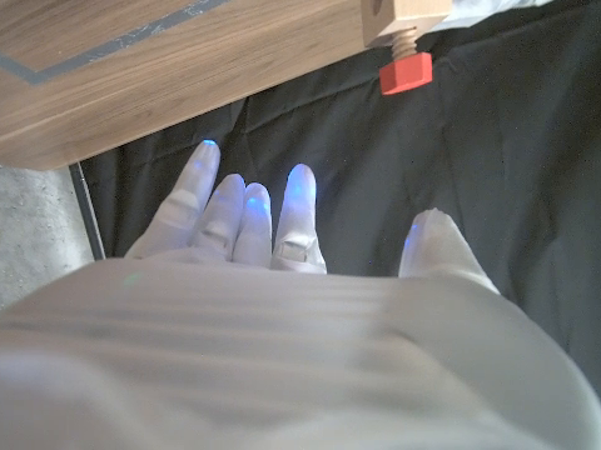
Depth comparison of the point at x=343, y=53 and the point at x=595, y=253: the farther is the point at x=595, y=253.
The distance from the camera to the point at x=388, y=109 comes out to 58.2 centimetres.
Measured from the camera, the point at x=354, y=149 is 58.3 centimetres away.
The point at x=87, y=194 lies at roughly 54.9 centimetres from the camera.
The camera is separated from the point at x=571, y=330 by 64.6 centimetres.
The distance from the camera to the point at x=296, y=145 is 57.1 centimetres.
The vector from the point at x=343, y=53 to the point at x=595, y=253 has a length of 63.0 centimetres.
